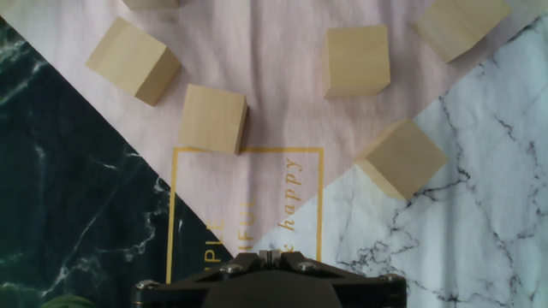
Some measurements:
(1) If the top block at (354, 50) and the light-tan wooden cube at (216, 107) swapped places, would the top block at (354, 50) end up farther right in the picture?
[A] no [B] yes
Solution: A
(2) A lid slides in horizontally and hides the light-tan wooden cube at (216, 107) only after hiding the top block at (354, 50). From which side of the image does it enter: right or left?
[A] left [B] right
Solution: B
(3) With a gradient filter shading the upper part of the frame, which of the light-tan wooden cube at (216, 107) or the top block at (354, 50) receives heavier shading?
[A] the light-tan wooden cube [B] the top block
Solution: B
